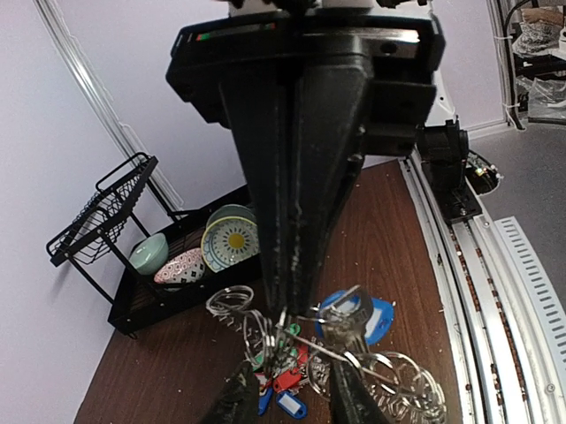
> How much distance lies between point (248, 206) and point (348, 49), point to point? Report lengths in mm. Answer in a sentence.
The distance separating point (248, 206) and point (348, 49) is roughly 677 millimeters.
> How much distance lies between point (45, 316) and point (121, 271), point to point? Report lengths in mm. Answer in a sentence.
The distance separating point (45, 316) and point (121, 271) is roughly 246 millimeters.
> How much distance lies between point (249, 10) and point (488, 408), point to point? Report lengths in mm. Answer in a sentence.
The distance separating point (249, 10) and point (488, 408) is roughly 388 millimeters.
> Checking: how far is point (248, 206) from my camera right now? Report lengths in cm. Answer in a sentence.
Looking through the camera, point (248, 206) is about 74.1 centimeters away.
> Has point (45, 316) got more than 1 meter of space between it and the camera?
No.
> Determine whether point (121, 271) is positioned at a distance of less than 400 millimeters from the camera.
No.
